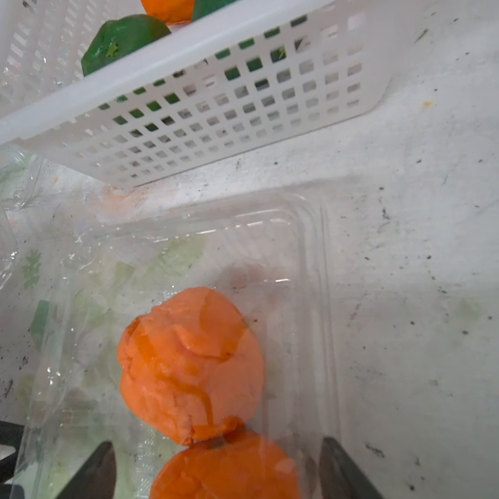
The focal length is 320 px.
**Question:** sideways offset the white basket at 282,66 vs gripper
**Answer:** Measured left/right from the fingertips, the white basket at 282,66 sits 0.029 meters to the right.

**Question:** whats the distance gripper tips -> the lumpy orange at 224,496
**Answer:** From the fingertips, the distance to the lumpy orange at 224,496 comes to 0.027 meters.

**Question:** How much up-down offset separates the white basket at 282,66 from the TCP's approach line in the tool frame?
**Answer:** For the arm to point straight at the white basket at 282,66, its up/down shift in the gripper's own frame is 0.099 meters up.

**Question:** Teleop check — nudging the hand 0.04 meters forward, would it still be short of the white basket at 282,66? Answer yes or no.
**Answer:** yes

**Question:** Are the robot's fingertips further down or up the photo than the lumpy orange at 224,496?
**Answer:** The robot's fingertips are further up in the photo.

